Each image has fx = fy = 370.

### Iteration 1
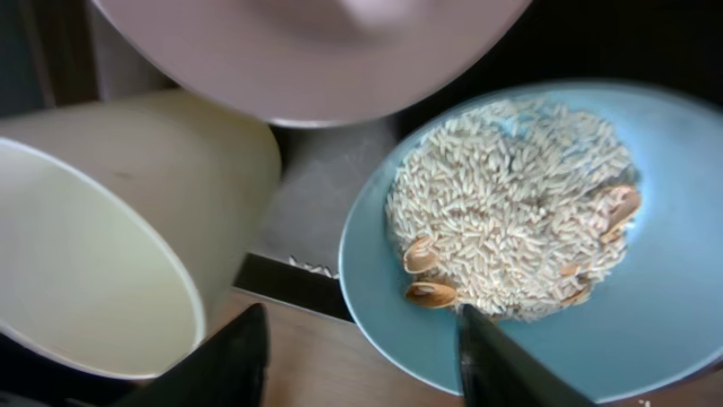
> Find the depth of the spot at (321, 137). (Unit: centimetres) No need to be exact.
Approx. 15 centimeters
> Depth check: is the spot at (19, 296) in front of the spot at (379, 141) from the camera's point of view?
Yes

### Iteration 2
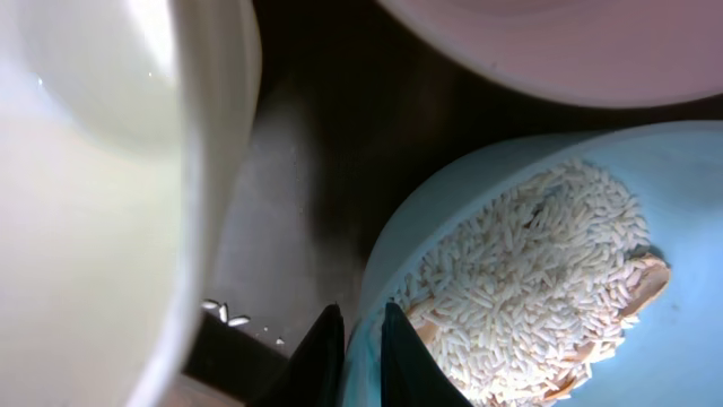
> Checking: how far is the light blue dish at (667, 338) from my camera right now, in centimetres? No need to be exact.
Approx. 13 centimeters
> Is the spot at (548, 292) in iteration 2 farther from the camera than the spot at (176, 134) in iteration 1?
Yes
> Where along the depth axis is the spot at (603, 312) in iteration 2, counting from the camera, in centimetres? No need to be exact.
Approx. 13 centimeters

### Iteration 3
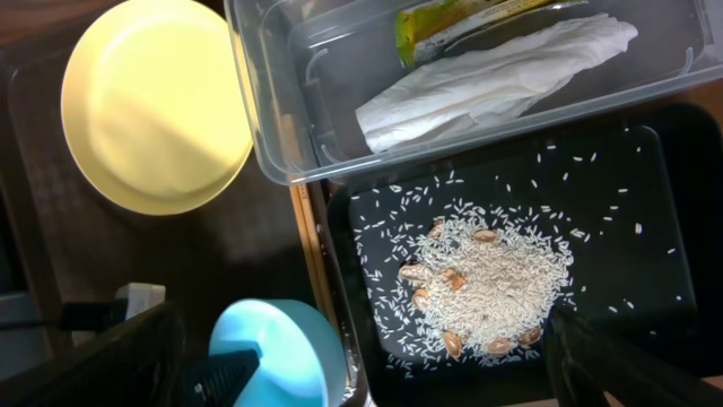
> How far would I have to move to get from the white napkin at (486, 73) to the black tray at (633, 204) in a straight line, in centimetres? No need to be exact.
Approx. 15 centimeters

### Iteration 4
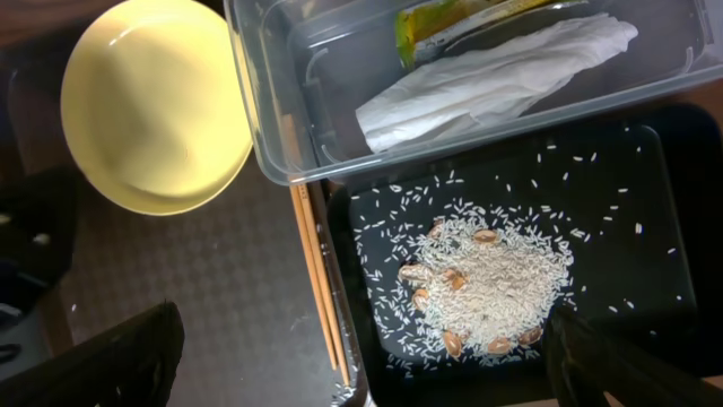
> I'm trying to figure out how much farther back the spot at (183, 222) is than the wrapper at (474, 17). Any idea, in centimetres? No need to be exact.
Approx. 7 centimeters
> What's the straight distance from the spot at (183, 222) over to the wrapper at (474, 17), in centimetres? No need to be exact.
Approx. 30 centimeters
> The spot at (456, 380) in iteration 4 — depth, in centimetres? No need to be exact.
Approx. 31 centimeters
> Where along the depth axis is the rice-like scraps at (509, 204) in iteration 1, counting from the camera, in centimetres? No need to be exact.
Approx. 15 centimeters

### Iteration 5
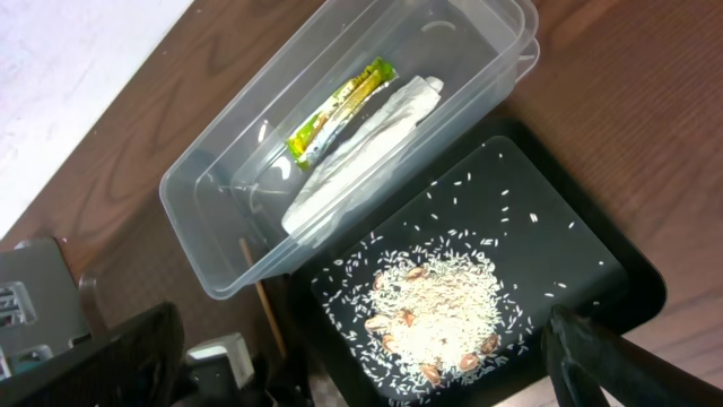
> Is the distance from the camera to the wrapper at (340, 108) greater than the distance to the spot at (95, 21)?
No
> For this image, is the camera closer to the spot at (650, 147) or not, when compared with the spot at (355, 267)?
Yes
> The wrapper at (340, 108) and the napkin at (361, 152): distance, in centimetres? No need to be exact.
Approx. 5 centimeters
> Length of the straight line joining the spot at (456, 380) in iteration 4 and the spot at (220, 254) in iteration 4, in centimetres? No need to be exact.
Approx. 23 centimeters
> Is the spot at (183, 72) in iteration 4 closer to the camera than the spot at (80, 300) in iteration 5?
Yes
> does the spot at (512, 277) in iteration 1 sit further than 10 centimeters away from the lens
Yes
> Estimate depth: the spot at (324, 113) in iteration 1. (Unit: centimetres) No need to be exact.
Approx. 10 centimeters
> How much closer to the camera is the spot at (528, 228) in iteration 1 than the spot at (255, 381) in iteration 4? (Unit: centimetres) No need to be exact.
18 centimeters
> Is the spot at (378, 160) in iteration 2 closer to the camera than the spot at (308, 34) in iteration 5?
Yes
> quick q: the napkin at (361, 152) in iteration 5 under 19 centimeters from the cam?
No
